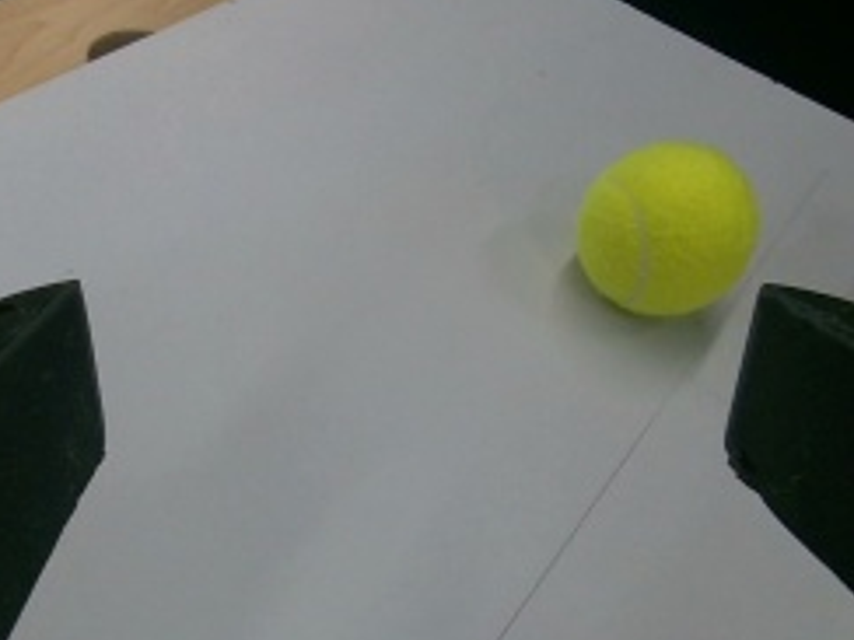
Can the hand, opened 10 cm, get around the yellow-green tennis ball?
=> yes
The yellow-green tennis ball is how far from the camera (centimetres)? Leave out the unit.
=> 27.0
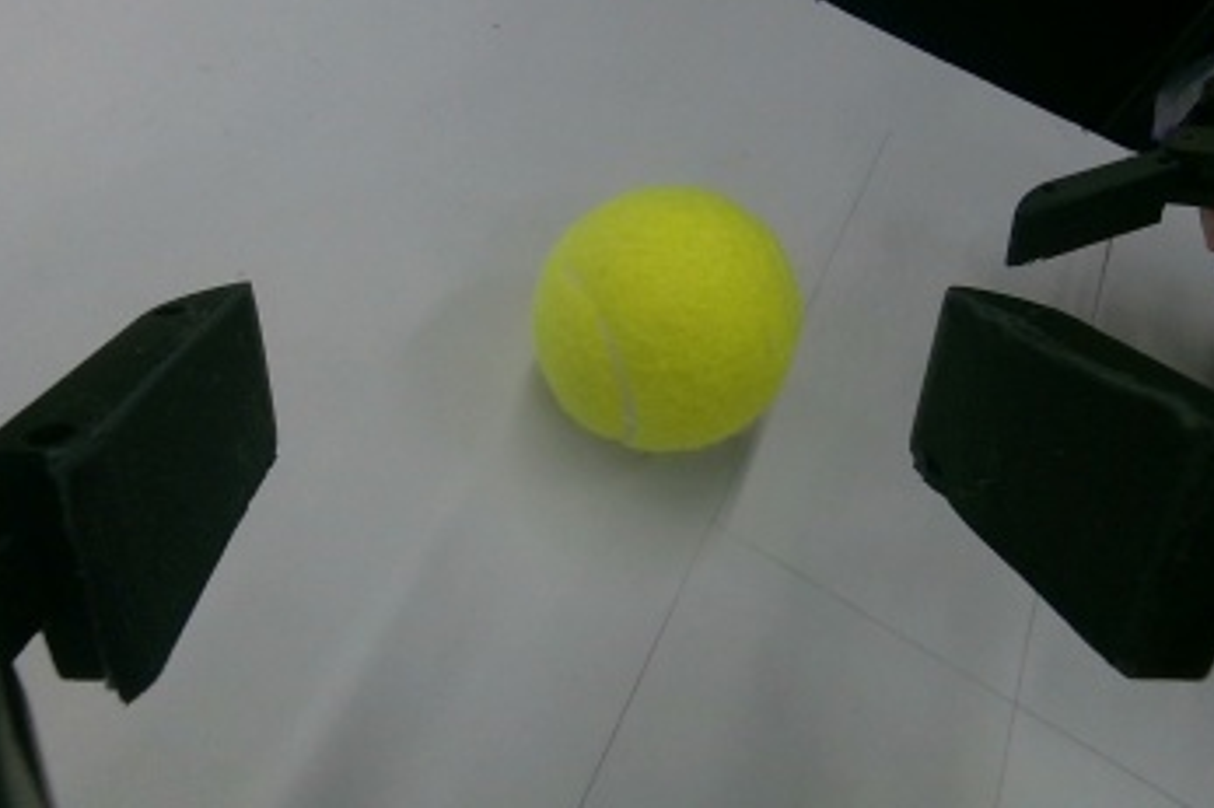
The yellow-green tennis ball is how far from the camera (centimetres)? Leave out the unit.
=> 16.5
